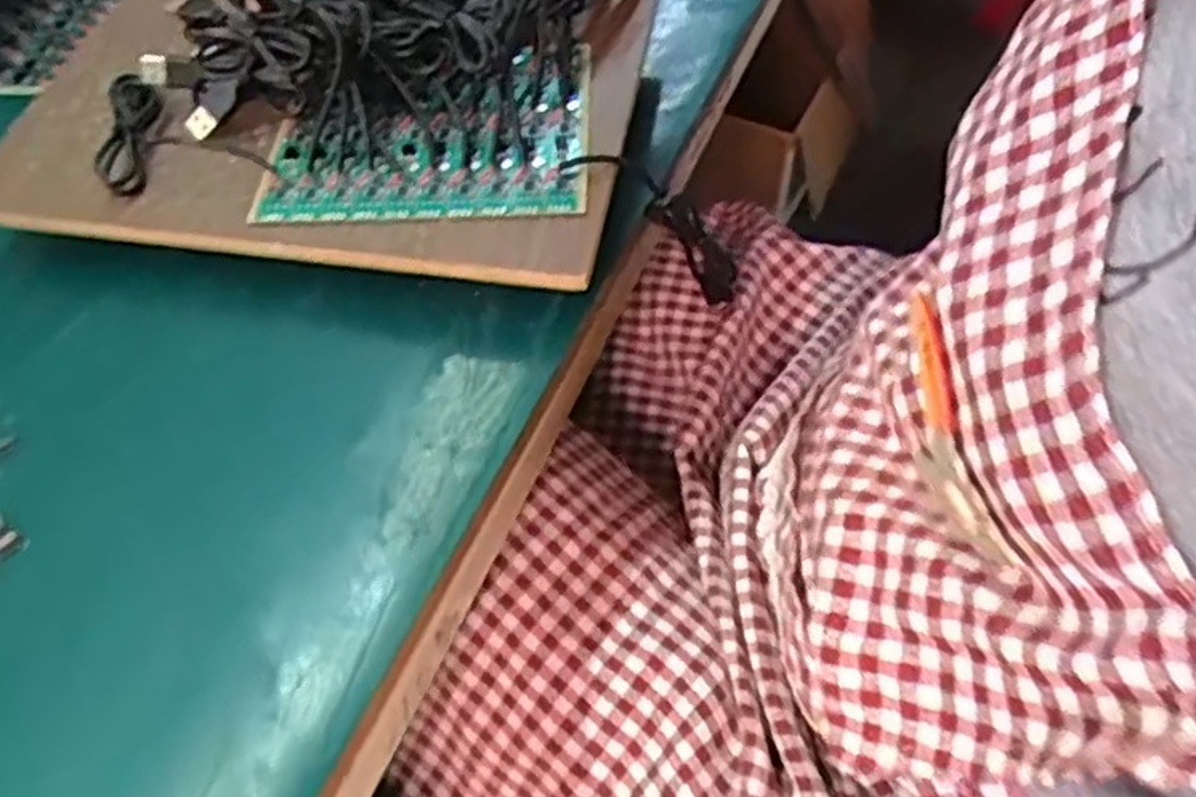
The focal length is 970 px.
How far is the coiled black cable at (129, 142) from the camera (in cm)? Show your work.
Opposite edges: (139, 74), (115, 196)
Real span ≈ 5.7 cm
Span in pixels = √((139 − 115)² + (196 − 74)²) = 124 px
Depth = focal length × real span ÷ span in pixels = 970 × 5.7 ÷ 124 = 44.6 cm
